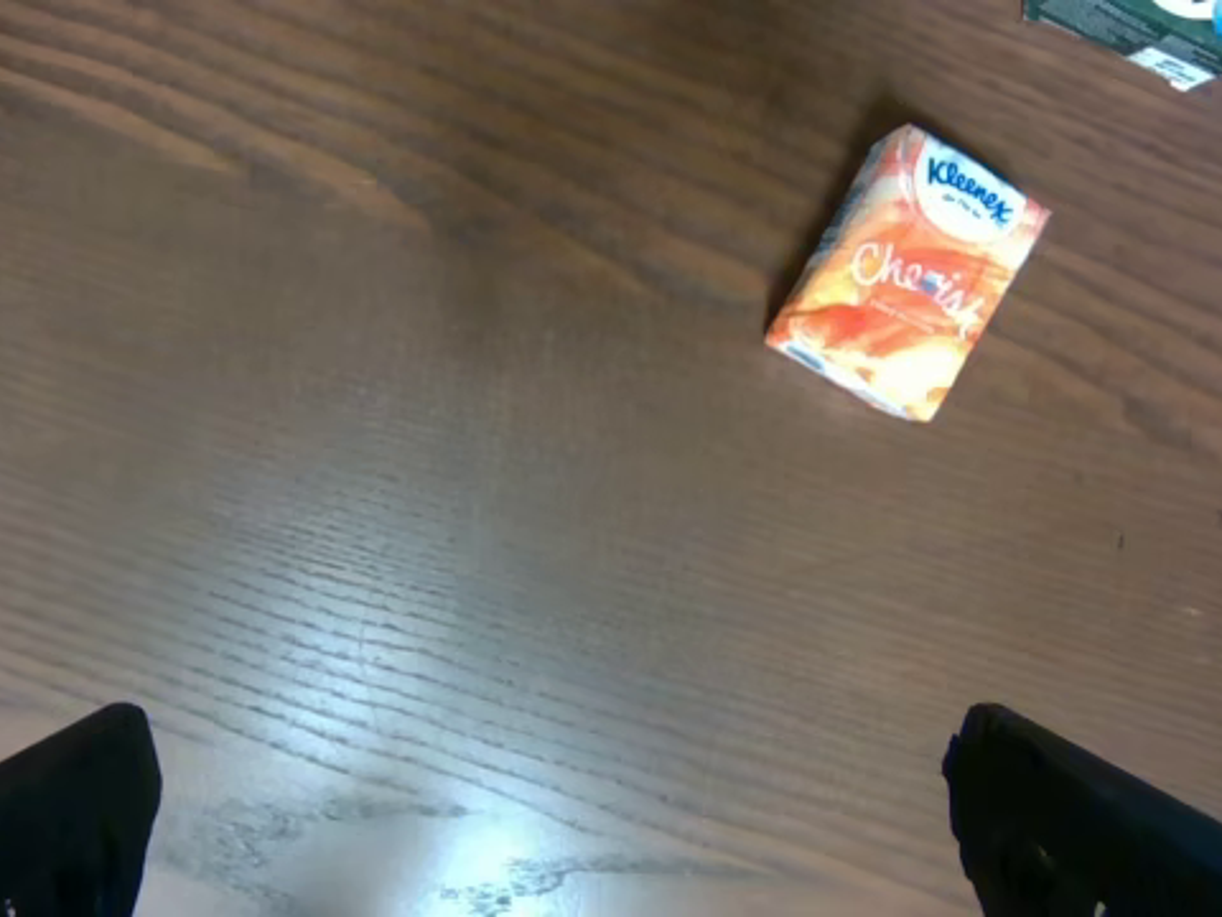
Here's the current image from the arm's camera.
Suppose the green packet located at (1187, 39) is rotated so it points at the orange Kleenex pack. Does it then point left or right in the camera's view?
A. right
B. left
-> B
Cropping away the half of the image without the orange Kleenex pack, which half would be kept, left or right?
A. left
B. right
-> B
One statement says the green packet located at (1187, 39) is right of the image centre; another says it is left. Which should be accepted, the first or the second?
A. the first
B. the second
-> A
